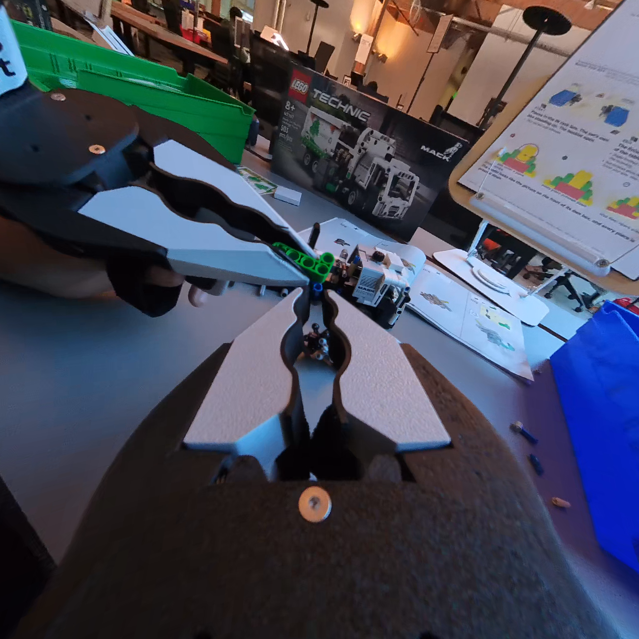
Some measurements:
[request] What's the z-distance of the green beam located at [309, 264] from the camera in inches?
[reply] 5.5 inches.
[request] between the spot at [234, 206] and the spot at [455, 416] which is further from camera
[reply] The spot at [234, 206].
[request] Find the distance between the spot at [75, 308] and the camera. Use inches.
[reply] 8.1 inches.
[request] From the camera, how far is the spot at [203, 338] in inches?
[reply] 8.8 inches.
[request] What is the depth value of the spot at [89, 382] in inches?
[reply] 6.8 inches.
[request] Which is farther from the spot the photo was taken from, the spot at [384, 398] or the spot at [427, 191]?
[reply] The spot at [427, 191].
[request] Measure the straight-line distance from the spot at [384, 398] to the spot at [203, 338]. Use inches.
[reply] 7.5 inches.
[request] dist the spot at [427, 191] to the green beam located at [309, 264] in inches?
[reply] 18.7 inches.
